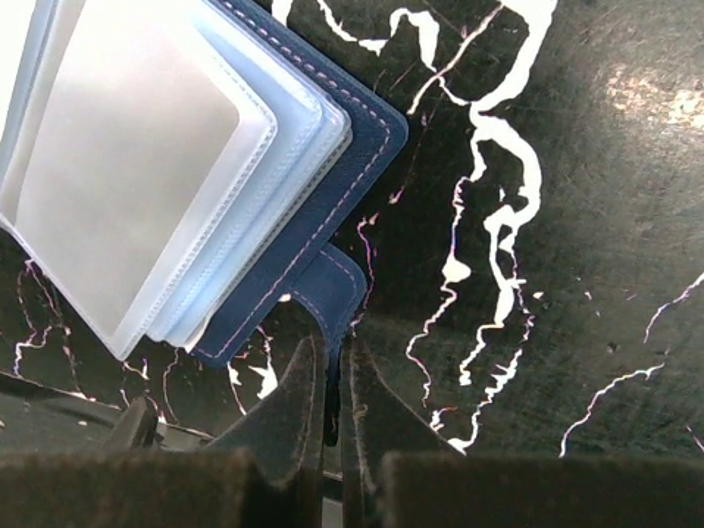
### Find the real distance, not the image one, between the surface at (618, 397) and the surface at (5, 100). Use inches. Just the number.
7.1

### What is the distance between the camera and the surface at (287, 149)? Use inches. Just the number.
4.9

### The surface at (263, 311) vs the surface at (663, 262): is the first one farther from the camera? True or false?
true

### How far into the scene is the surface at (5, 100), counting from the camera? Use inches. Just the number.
5.6

